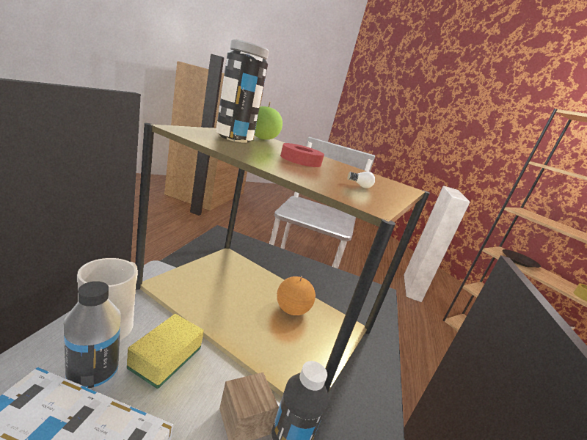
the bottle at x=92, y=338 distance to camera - 35.6 centimeters
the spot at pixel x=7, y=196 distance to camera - 63.2 centimeters
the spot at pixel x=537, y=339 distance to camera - 52.4 centimeters
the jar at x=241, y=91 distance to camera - 48.7 centimeters
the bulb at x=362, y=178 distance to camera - 42.6 centimeters
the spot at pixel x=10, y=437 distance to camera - 30.6 centimeters
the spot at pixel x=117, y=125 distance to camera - 83.5 centimeters
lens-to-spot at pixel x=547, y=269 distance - 208.4 centimeters
